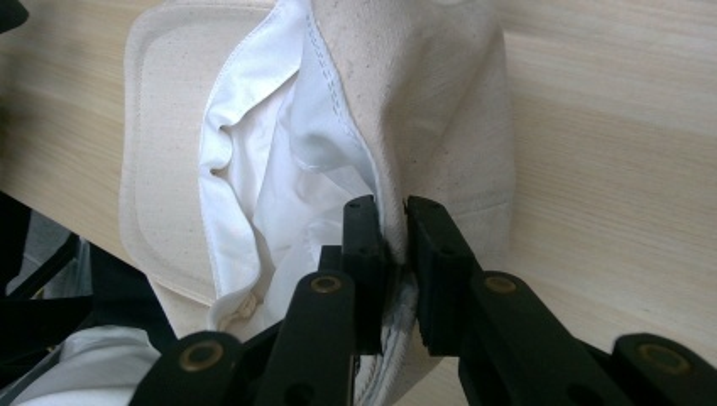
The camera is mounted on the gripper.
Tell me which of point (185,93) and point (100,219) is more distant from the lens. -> point (100,219)
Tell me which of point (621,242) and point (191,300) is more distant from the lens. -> point (191,300)
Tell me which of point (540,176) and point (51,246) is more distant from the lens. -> point (51,246)
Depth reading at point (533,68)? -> 171 millimeters
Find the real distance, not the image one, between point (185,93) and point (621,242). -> 264 millimeters
